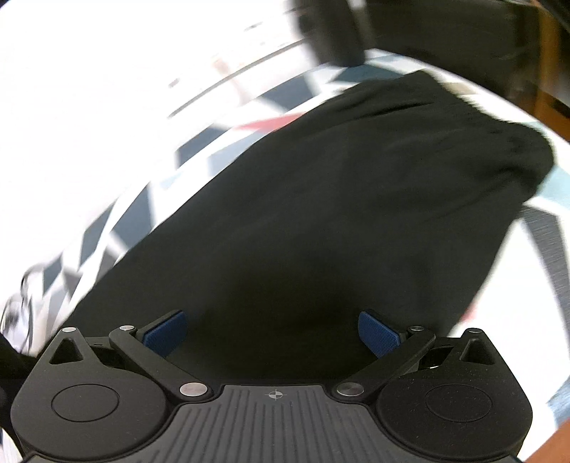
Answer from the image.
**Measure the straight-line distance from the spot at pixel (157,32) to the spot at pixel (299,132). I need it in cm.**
29.5cm

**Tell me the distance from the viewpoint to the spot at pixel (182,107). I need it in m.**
0.402m

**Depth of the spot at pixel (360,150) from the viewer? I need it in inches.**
10.0in

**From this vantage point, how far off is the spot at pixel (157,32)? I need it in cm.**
29.1cm

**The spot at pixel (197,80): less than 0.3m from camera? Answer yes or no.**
no

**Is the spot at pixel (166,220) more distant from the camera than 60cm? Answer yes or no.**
no

